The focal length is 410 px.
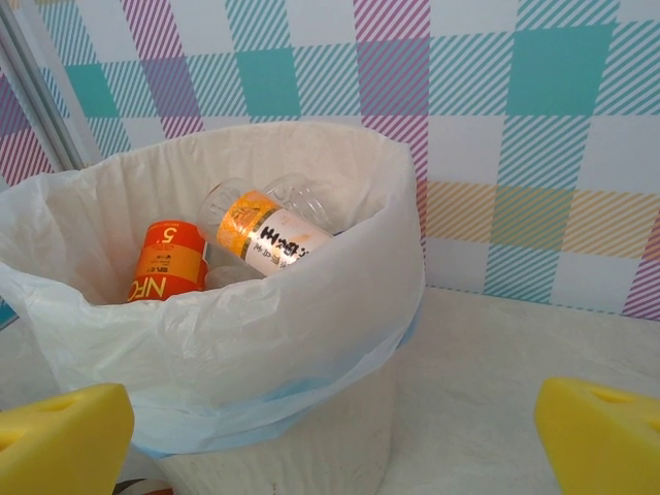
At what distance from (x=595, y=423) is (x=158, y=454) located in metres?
0.195

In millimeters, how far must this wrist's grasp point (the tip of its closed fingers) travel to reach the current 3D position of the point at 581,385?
53

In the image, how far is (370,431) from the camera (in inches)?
11.89

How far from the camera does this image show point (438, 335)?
1.742 feet

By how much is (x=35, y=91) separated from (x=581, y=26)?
0.833 metres

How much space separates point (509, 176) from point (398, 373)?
28.0cm

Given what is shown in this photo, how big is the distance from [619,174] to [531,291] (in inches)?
7.52

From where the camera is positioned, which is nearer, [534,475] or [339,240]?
[339,240]

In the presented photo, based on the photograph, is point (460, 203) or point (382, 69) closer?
point (382, 69)

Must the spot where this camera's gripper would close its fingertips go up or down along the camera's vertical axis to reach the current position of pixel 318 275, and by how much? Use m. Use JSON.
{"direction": "up", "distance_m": 0.023}

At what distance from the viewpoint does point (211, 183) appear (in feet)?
1.314

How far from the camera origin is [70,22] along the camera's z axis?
0.629 meters

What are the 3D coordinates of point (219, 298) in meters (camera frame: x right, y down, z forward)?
(-0.044, 0.021, 0.169)

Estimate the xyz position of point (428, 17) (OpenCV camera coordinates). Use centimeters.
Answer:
(11.4, -25.6, 44.4)

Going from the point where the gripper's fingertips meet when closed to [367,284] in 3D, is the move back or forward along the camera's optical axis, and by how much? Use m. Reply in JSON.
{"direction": "forward", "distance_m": 0.102}

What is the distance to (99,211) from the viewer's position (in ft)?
1.063

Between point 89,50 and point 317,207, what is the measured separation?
0.527m

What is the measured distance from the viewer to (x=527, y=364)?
1.567 ft

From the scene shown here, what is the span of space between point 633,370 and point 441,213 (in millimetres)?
286

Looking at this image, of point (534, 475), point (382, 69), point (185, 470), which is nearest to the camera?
point (185, 470)

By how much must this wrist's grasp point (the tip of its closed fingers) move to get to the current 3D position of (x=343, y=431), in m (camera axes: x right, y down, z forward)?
(0.011, 0.087, 0.177)

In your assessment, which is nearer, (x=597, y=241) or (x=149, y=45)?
(x=597, y=241)

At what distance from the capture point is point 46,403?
3.14 inches

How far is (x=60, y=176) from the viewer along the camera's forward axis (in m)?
0.306

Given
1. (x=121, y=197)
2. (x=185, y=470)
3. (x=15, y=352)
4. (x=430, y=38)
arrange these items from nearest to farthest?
(x=185, y=470)
(x=121, y=197)
(x=430, y=38)
(x=15, y=352)

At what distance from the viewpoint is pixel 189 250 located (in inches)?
13.24

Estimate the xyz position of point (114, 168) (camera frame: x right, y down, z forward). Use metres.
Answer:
(-0.176, -0.067, 0.338)
